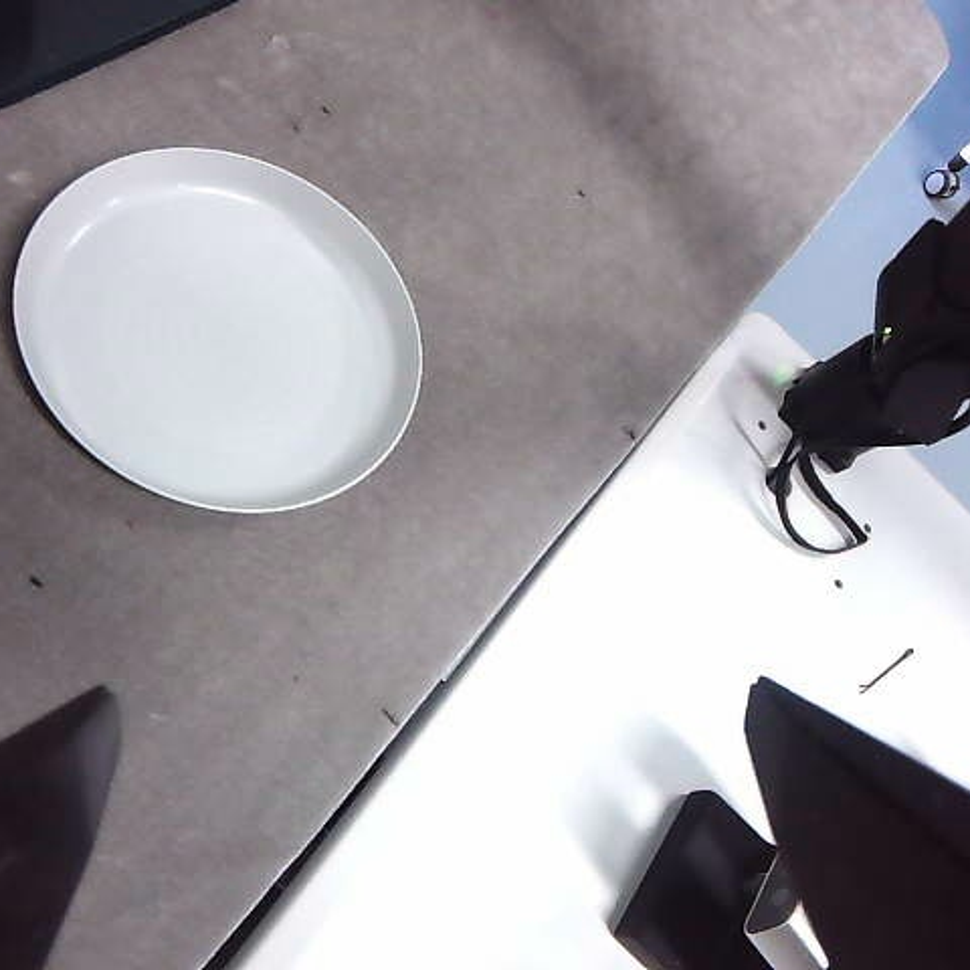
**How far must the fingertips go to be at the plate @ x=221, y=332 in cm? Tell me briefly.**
34.5 centimetres.

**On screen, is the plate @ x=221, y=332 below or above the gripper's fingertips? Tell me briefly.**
The plate @ x=221, y=332 appears above the gripper's fingertips in the picture.

